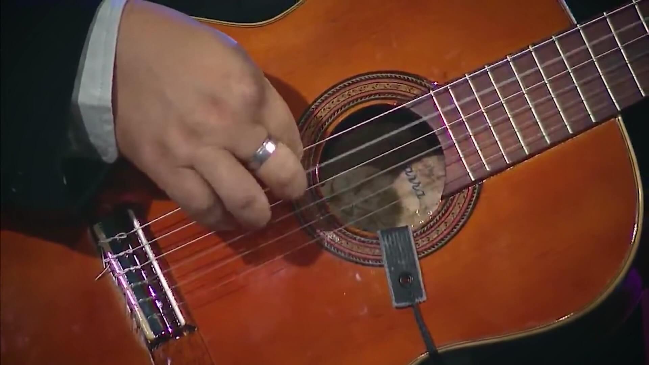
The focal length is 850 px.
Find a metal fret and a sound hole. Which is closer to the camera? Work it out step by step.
Metal fret: at (488, 120), depth ≈ 53.9 cm
Sound hole: at (385, 174), depth ≈ 61.0 cm
Compare the depths: 53.9 < 61.0
Answer: metal fret
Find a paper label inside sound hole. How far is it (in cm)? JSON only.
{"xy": [390, 188], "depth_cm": 60.2}
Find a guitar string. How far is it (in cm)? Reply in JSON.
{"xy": [284, 235], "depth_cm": 53.2}
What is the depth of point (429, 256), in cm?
53.7
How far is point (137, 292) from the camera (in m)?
0.508
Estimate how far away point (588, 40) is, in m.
0.542
